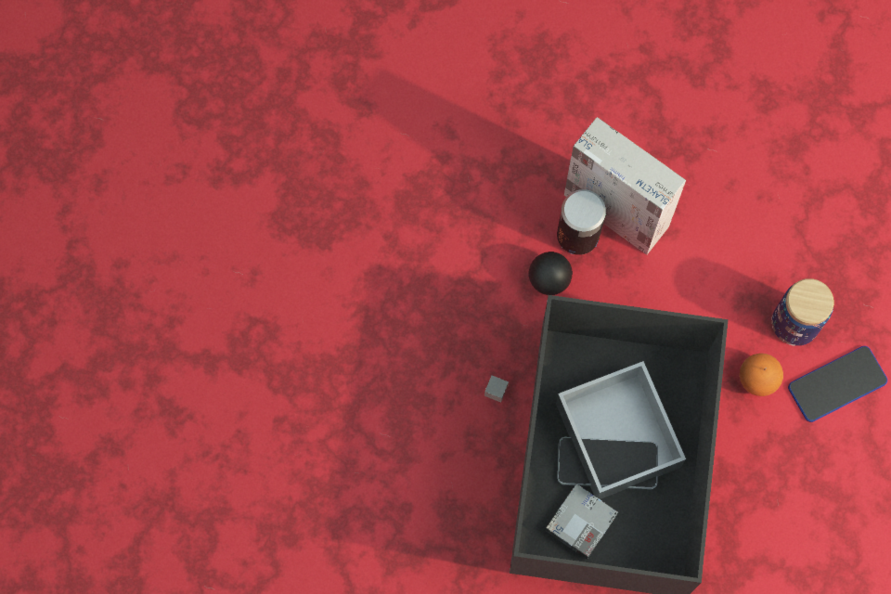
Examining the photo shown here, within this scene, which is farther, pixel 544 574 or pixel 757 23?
pixel 757 23

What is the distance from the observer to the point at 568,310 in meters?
2.672

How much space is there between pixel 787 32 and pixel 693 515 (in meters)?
0.812

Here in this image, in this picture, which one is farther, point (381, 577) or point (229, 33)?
point (229, 33)

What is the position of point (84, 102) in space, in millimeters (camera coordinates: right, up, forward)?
(-571, 308, 2898)

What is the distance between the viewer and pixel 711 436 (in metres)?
2.584

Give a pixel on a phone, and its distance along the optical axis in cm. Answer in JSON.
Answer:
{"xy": [837, 383], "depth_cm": 276.1}

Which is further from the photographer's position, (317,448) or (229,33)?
(229,33)

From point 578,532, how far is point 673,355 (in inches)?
12.35

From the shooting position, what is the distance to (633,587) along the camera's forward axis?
8.694ft

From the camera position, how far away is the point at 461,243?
2.832 meters

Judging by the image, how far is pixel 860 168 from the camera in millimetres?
2869

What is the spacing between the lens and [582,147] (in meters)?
2.652

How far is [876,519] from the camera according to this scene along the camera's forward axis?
2.711 meters

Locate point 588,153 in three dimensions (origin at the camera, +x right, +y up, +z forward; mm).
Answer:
(208, 208, 2649)

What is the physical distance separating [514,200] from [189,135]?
52.2 cm

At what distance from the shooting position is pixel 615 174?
2.640 metres

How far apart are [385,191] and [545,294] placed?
0.302 metres

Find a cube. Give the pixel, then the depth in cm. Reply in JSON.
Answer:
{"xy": [496, 389], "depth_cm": 273.8}
